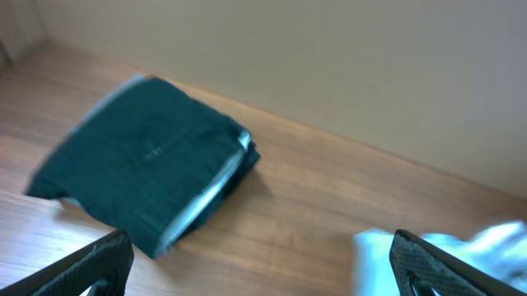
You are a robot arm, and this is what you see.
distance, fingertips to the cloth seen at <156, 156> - 34 cm
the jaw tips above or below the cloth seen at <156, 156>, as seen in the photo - below
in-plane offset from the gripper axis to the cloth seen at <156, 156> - left 16 cm, then down 11 cm
